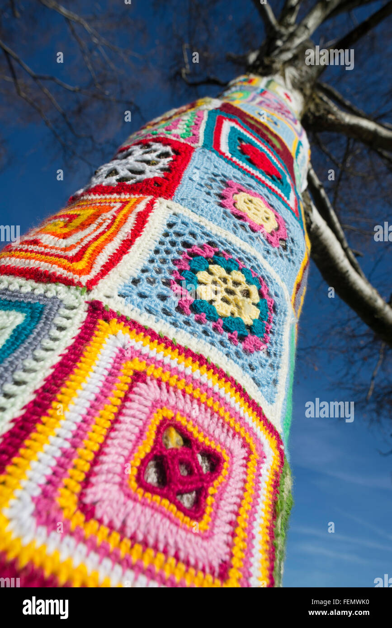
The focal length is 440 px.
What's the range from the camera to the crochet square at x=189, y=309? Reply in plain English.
Maybe 30.0 cm.
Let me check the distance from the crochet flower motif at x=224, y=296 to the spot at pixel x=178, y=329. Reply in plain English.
Around 6.0 cm, point to point.
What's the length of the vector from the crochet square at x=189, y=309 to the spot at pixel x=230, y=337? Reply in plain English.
I'd say 3.7 cm.
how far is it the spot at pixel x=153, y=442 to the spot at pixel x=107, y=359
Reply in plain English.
~5.4 cm
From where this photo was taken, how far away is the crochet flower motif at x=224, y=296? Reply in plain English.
The crochet flower motif at x=224, y=296 sits about 32.8 cm away.
